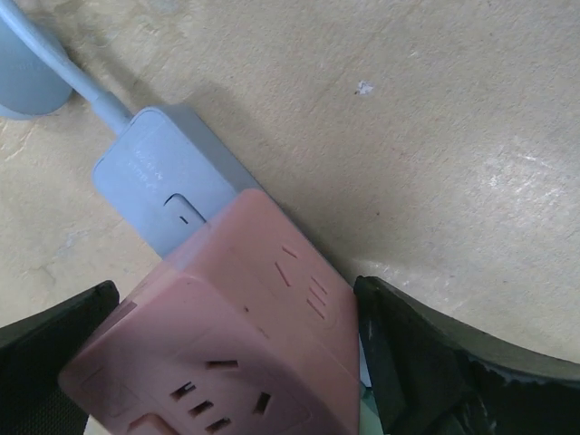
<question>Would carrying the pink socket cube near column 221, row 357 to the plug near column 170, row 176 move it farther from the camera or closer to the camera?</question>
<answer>farther</answer>
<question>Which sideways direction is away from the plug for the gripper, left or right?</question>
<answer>right</answer>
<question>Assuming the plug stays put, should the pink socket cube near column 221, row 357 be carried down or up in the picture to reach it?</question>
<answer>up</answer>
